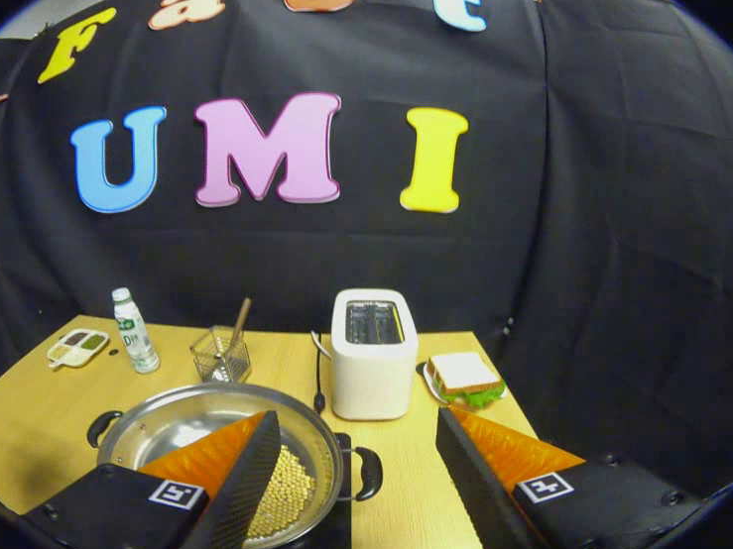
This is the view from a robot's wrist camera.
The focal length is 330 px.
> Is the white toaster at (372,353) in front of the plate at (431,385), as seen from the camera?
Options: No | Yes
Yes
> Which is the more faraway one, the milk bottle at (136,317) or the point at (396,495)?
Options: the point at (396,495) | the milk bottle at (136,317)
the milk bottle at (136,317)
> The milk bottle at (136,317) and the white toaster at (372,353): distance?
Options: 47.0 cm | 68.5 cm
47.0 cm
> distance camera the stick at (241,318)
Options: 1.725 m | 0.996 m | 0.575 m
0.575 m
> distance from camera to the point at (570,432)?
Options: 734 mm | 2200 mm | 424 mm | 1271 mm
734 mm
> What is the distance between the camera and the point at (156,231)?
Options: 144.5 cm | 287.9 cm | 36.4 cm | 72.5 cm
72.5 cm
